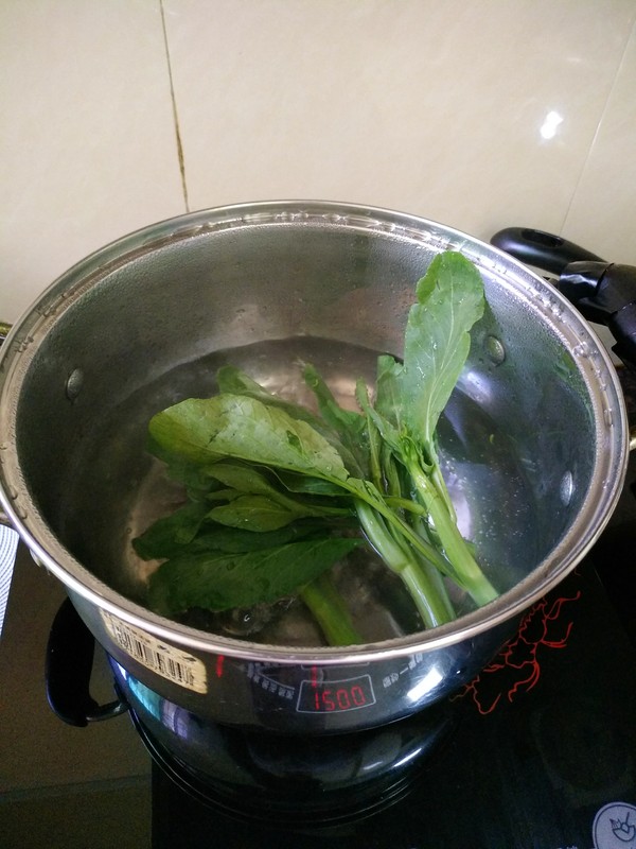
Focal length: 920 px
**Question:** The green leafy vegetable at (321, 478) — depth? Answer in a sentence.
**Answer:** It's about 0.401 m away.

**Question:** I need to know which is nearer the camera, the label sticker on pot or the vegetable leaf at (243, 575). Tell me briefly.
**Answer:** the label sticker on pot

**Question:** i need the depth for point (204, 514)
Tell me briefly.
**Answer:** 0.416 m.

**Question:** Estimate the distance between the camera and the green stalk at (452, 539). Tell me briefly.
**Answer:** Looks like 0.409 m.

**Question:** Let me know the depth of the black pot handle at (73, 671). Answer in a sentence.
**Answer:** The depth is 0.430 m.

**Question:** Guess how far point (283, 117) is from the lens. Tell me briefly.
**Answer:** Somewhere near 0.468 m.

